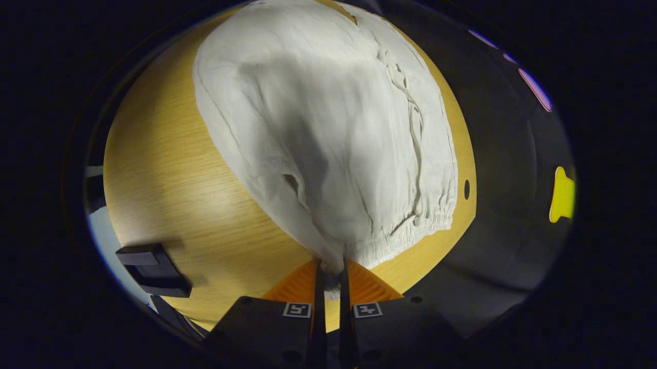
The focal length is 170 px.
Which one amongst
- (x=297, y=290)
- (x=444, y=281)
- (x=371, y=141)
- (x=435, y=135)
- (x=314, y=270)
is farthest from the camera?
(x=444, y=281)

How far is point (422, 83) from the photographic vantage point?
208 millimetres

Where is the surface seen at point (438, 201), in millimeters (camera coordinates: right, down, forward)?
(175, 23, 222)

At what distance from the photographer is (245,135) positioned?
0.336 feet

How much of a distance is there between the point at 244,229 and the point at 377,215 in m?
0.125

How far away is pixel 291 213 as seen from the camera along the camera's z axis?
4.77 inches

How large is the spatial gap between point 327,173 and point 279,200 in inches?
1.84

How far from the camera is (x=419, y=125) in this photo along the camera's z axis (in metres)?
0.189

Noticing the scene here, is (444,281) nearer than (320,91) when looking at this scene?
No

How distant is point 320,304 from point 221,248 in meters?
0.089

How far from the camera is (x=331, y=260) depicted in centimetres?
13.0

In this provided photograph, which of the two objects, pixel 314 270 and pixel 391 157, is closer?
pixel 314 270

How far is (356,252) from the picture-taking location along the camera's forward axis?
155mm

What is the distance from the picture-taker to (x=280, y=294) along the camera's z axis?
7.5 centimetres

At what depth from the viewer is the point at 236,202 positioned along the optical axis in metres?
0.109

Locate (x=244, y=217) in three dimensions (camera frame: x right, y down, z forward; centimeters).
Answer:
(-6.5, 2.5, 11.2)

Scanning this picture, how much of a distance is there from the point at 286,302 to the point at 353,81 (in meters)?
0.218
